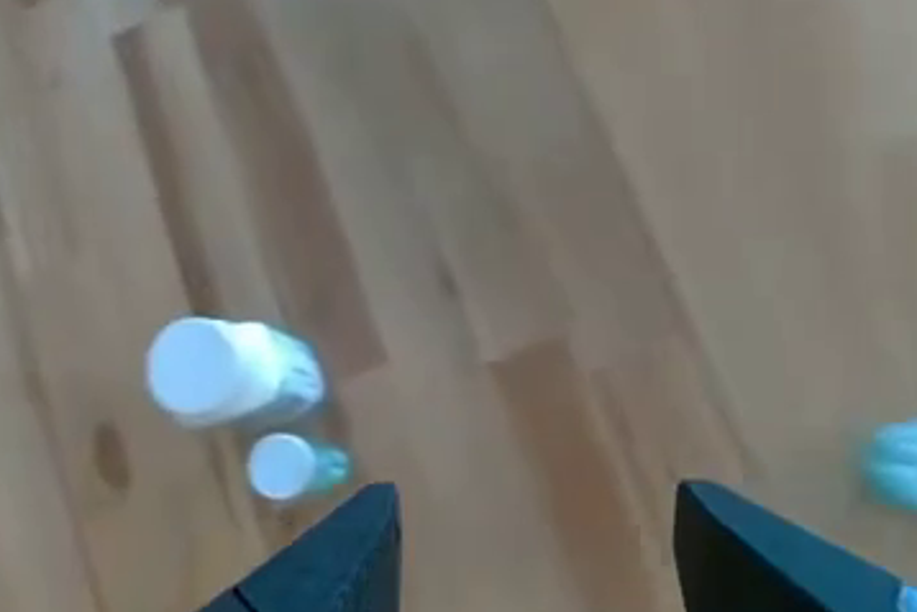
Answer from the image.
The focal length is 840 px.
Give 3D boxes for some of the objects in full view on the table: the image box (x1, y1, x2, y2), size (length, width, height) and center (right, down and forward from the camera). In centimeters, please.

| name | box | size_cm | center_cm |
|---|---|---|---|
| white bottle | [146, 318, 325, 428] | [5.2, 4.2, 8.3] | [-9.0, 3.3, 36.8] |

